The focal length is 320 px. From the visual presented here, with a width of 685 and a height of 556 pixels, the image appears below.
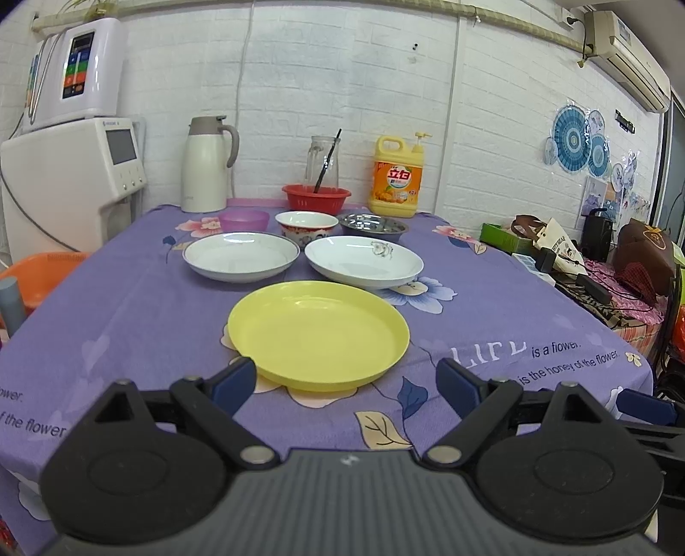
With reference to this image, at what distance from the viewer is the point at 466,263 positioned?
607mm

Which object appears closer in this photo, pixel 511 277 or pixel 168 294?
pixel 168 294

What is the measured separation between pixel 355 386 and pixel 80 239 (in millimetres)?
808

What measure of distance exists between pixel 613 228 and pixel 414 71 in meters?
1.40

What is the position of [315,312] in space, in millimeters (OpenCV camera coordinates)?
(-44, 33, 371)

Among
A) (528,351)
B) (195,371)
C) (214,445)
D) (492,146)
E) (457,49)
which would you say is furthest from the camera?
(492,146)

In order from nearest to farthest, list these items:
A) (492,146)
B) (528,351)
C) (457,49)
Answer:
1. (528,351)
2. (457,49)
3. (492,146)

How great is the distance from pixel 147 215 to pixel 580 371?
3.073ft

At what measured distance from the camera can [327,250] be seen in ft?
1.69

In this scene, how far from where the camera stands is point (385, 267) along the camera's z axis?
520mm

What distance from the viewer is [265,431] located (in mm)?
209

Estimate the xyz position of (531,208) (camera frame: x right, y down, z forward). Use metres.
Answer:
(0.753, -0.320, 1.173)

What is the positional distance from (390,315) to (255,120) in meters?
0.76

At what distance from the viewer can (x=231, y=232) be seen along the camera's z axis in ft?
1.71

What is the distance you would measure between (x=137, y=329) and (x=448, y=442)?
33.7 centimetres

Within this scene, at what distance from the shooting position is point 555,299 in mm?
494

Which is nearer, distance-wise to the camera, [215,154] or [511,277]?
[511,277]

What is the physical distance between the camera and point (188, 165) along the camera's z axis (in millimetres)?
707

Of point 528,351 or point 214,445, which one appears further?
point 528,351

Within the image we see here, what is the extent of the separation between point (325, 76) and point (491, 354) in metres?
0.88

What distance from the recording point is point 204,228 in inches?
24.74

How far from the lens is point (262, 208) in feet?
2.77

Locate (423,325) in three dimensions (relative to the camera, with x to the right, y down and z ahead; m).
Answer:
(0.084, 0.049, 0.375)
